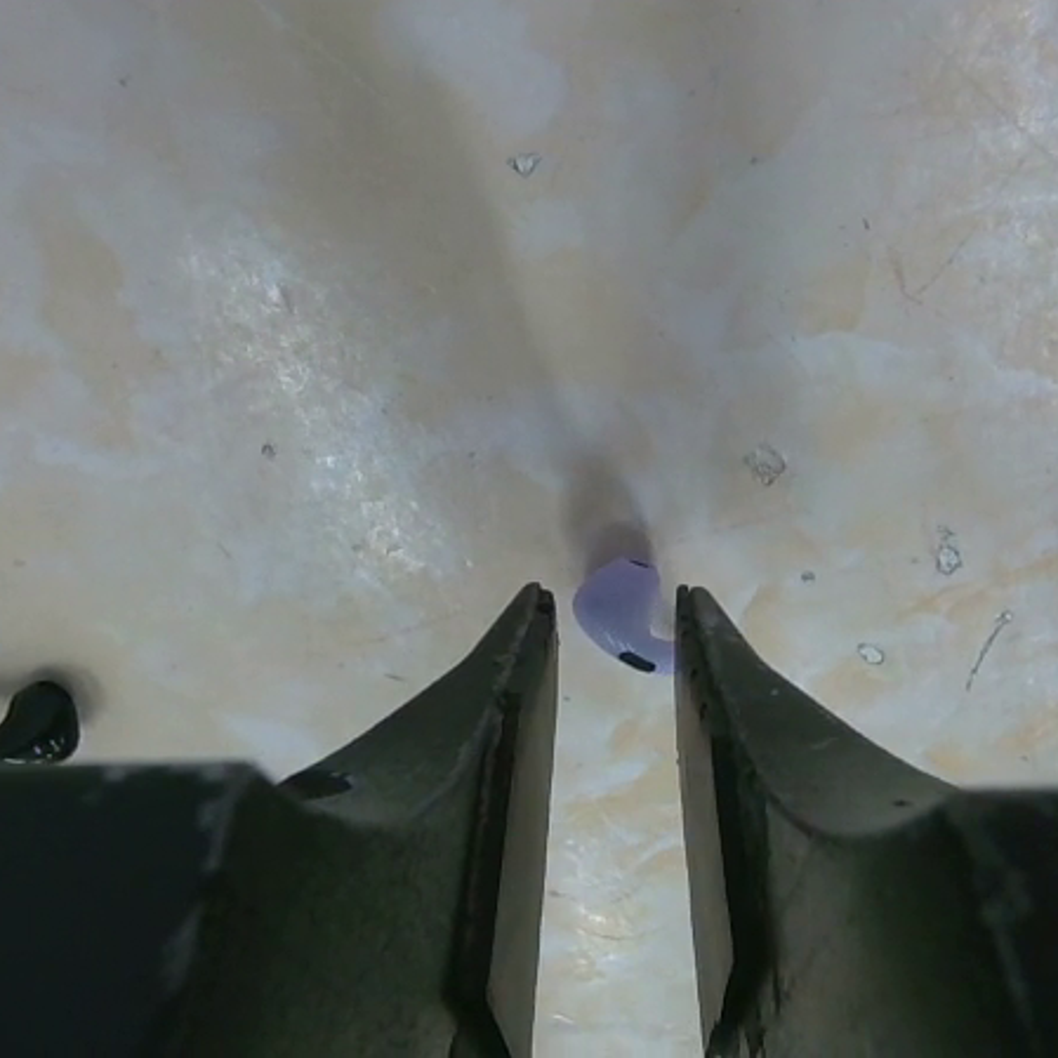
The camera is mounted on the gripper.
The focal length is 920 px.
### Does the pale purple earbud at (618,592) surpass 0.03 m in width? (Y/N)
N

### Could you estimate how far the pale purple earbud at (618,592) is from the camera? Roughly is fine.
The depth of the pale purple earbud at (618,592) is 16 cm.

